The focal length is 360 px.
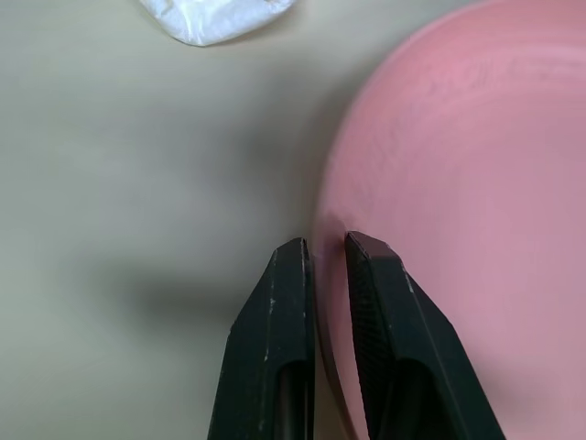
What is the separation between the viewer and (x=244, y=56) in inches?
5.21

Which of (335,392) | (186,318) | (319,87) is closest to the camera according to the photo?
(335,392)

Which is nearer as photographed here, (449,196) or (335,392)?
(335,392)

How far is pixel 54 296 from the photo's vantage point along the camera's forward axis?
99 millimetres

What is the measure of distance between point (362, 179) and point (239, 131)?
0.148ft

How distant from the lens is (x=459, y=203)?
12.0 centimetres

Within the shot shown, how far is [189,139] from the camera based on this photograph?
0.396 ft

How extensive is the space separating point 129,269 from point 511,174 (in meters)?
0.129

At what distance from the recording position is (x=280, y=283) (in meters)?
0.073

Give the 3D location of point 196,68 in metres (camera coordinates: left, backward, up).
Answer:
(0.034, -0.129, 0.053)

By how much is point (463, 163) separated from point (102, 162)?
119mm

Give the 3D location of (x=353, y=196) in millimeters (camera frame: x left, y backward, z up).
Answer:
(-19, -109, 6)

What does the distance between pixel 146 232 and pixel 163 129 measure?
0.036m

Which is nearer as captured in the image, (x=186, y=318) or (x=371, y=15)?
(x=186, y=318)

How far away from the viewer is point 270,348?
0.061m

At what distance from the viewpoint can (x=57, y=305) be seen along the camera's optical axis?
0.325 feet

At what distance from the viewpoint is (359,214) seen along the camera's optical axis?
10.9cm

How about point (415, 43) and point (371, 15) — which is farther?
point (371, 15)

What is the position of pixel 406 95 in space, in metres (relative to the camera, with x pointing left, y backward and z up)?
(-0.038, -0.118, 0.040)

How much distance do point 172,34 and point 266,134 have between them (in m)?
0.049

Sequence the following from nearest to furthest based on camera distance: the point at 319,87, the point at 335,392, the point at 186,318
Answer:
1. the point at 335,392
2. the point at 186,318
3. the point at 319,87

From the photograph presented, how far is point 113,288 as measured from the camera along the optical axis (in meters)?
0.102
